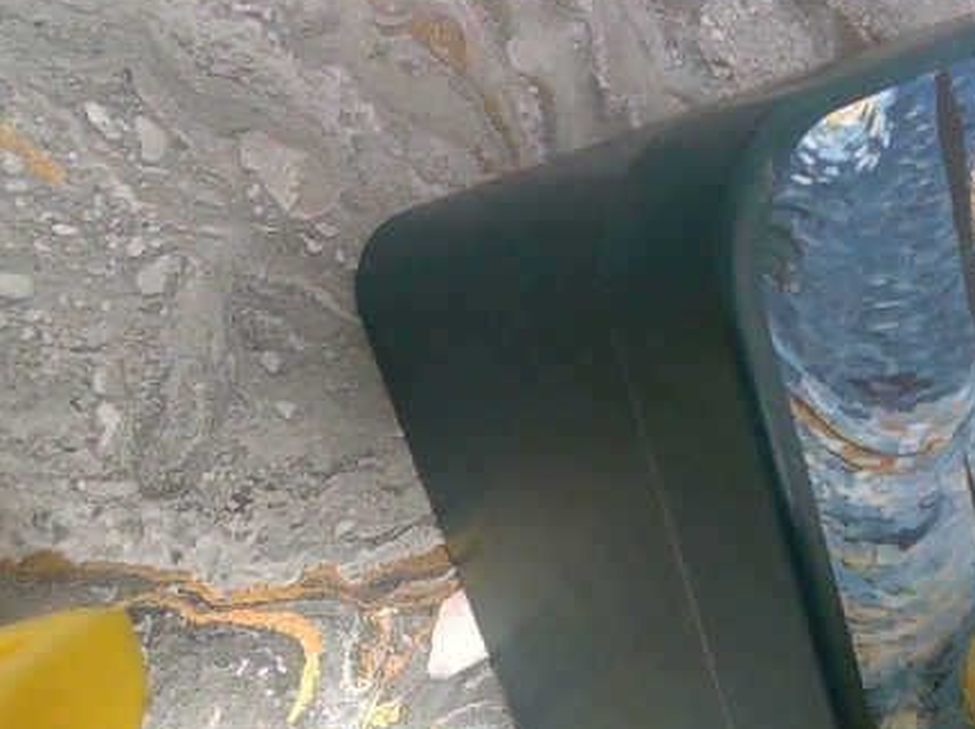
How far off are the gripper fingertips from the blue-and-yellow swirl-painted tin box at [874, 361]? It's 4.4 cm.
